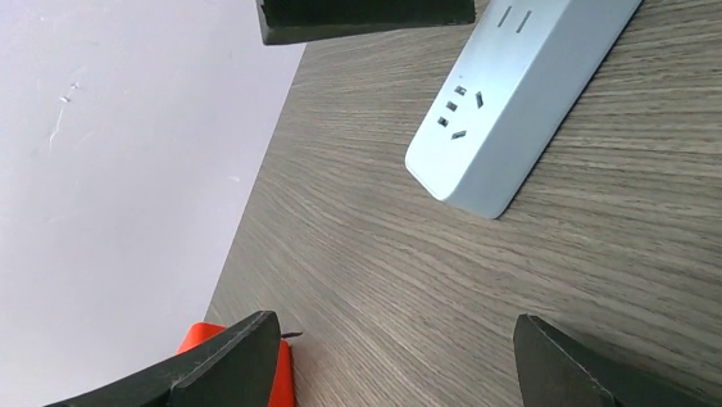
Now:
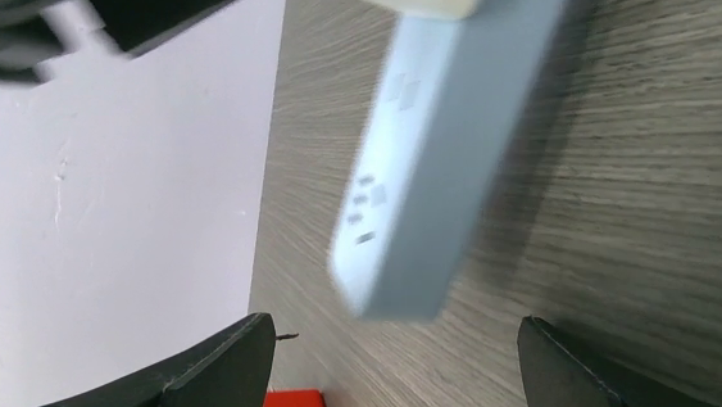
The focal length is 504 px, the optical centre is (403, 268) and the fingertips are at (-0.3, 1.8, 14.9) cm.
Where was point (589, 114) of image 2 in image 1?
[609, 96]
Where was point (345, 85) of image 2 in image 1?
[375, 66]
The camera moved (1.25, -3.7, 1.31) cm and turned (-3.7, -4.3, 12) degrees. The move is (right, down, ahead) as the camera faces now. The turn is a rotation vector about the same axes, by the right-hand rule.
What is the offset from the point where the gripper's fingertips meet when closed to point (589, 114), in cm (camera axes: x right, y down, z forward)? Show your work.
Match in image 1: (609, 96)
Lens distortion: small
With the camera's turn undone = (609, 96) rotated by (3.7, 4.3, -12) degrees = (614, 7)
Disparity in y = 7 - 114 = -107 px
Pixels from centre = 7 - 268 = -261 px
Depth = (focal length · move down - pixels from centre · move ahead) / disparity = (504 · (-3.7) - (-261) · 1.31) / (-107) = (-1864.8 - (-341.91)) / (-107) = -1522.89 / (-107) = 14.2 cm
Right of the camera = (x - centre x) · depth / focal length = (589 - 403) · 14.2 / 504 = 5.2 cm
Down from the camera = (y - centre y) · depth / focal length = (114 - 268) · 14.2 / 504 = -4.3 cm
From the fingertips = (right, down, depth) - fingertips = (5.2, -4.3, 14.2) - (-0.3, 1.8, 14.9) = (5.5, -6.1, -0.7) cm
Between the fingers? no
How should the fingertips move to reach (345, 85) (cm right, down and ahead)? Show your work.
Match in image 1: (375, 66)
Lens distortion: small
With the camera's turn undone = (375, 66) rotated by (3.7, 4.3, -12) degrees = (367, 35)
Disparity in y = 35 - 85 = -50 px
Pixels from centre = 35 - 268 = -233 px
Depth = (focal length · move down - pixels from centre · move ahead) / disparity = (504 · (-3.7) - (-233) · 1.31) / (-50) = (-1864.8 - (-305.23)) / (-50) = -1559.57 / (-50) = 31.2 cm
Right of the camera = (x - centre x) · depth / focal length = (345 - 403) · 31.2 / 504 = -3.6 cm
Down from the camera = (y - centre y) · depth / focal length = (85 - 268) · 31.2 / 504 = -11.3 cm
From the fingertips = (right, down, depth) - fingertips = (-3.6, -11.3, 31.2) - (-0.3, 1.8, 14.9) = (-3.3, -13.1, 16.3) cm
Between the fingers? no
